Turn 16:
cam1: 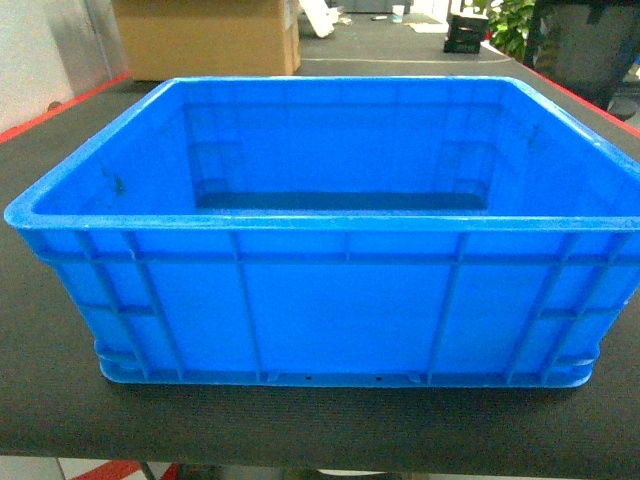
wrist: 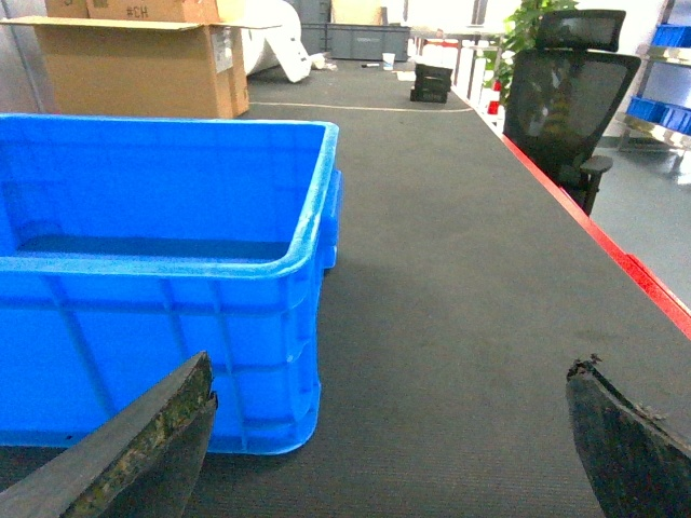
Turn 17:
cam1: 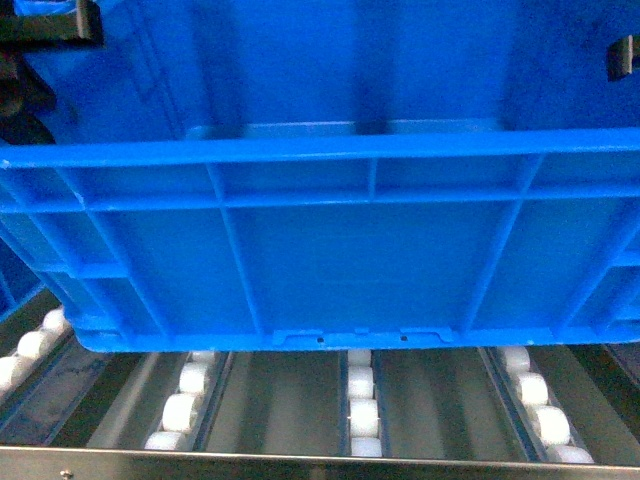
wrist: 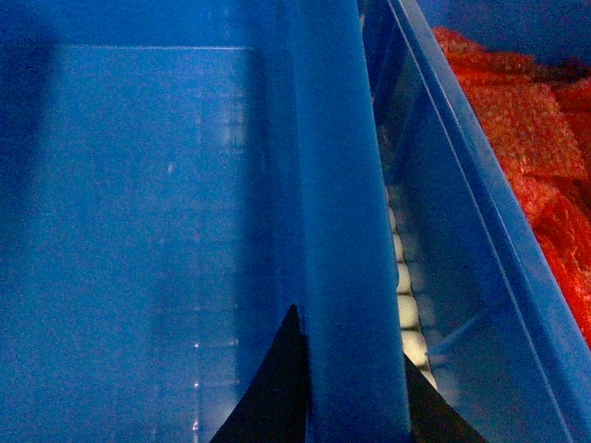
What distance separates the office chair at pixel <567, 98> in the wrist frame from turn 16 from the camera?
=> 177.7 centimeters.
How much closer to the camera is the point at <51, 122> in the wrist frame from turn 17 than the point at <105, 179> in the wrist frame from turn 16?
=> 29.1 centimeters.
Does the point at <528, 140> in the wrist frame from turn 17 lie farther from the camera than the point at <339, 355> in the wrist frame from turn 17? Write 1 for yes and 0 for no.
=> 1
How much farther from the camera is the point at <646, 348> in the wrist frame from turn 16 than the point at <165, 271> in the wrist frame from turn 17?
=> 22.6 centimeters.
